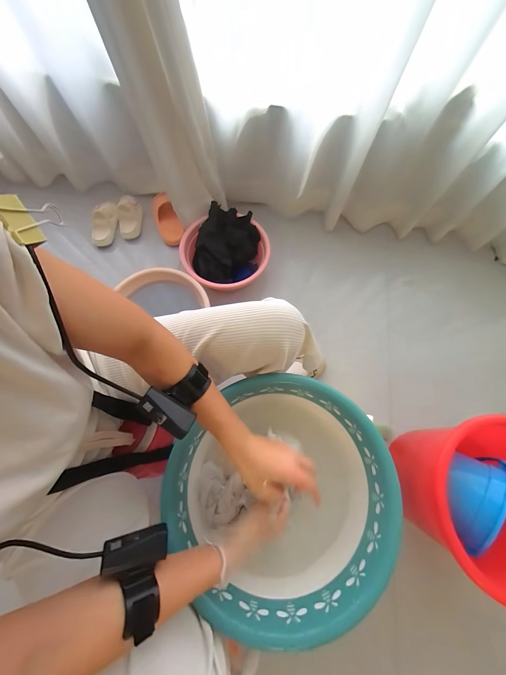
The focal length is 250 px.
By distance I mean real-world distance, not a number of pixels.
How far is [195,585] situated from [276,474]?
0.157m

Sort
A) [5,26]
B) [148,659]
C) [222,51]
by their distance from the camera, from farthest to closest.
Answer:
[5,26] → [222,51] → [148,659]

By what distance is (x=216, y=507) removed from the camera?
0.451m

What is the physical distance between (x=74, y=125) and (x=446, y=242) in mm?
1383

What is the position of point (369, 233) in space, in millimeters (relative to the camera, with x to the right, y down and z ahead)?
(484, -433, 1054)

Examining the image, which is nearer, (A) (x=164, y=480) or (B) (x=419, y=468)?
(A) (x=164, y=480)

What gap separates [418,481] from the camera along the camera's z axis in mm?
567

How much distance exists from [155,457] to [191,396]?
0.950ft

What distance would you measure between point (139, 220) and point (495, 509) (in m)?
1.307

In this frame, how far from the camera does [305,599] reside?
391 millimetres

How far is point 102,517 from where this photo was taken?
0.416m

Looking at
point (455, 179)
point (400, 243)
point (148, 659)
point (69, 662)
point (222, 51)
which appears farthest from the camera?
point (400, 243)

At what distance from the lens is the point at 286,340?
0.387 metres

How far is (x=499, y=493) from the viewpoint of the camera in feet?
1.693

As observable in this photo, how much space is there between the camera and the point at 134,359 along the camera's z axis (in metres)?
0.306

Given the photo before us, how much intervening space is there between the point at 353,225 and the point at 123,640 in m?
1.215

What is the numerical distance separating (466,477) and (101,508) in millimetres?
741

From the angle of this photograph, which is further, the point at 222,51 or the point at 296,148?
the point at 296,148

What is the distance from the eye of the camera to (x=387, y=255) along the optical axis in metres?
1.129

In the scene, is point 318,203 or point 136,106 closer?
point 136,106

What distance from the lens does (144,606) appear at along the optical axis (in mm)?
271

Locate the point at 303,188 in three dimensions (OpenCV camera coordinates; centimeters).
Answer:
(18.2, -53.4, 90.5)

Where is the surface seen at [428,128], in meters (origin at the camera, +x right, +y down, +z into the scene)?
(0.504, -0.601, 0.726)
